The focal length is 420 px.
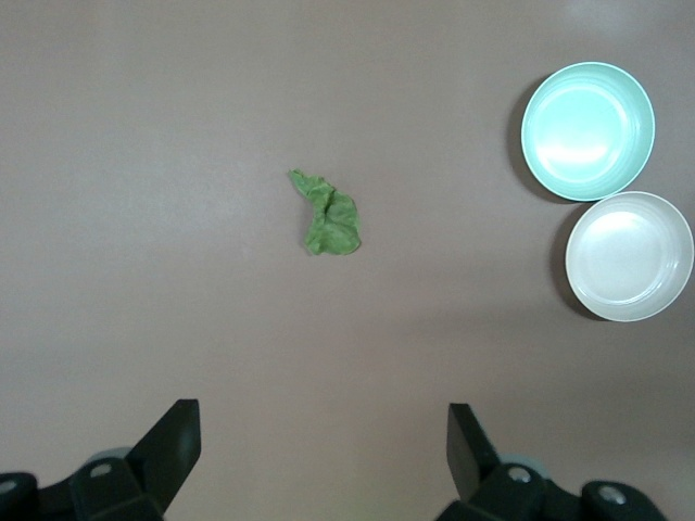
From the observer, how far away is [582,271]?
25.51 inches

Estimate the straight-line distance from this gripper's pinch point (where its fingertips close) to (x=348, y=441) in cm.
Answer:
55.5

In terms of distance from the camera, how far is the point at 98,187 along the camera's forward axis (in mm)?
624

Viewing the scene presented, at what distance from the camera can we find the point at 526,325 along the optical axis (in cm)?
66.2

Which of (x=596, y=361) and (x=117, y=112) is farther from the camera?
(x=596, y=361)

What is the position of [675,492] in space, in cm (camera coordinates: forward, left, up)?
(69.6, -54.0, -37.7)

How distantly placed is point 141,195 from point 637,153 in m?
0.744

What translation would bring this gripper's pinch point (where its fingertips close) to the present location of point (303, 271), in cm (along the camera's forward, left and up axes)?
(48.1, 6.2, 5.2)

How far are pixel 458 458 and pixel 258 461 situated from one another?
623 mm

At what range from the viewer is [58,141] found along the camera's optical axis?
61.6cm

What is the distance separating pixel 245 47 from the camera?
610 mm

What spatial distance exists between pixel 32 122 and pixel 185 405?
0.676m

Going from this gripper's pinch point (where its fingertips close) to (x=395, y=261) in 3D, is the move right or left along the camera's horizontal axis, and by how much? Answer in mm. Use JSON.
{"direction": "right", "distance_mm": 79}

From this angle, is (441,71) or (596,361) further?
(596,361)

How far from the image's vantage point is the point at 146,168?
2.044ft

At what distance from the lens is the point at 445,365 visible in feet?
2.183

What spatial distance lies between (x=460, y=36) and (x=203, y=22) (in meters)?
0.376

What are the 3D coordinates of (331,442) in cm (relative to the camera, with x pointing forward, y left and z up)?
(67.3, 3.1, -28.4)

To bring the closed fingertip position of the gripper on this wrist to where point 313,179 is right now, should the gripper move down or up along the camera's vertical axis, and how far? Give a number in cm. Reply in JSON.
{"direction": "up", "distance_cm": 18.9}

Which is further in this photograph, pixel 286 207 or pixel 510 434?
pixel 510 434

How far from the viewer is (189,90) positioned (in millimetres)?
614

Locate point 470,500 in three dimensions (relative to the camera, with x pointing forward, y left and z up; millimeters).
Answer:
(90, -26, -51)

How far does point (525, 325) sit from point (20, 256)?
0.783 m

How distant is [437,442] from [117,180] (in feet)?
2.101

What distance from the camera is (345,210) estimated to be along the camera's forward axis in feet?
2.032
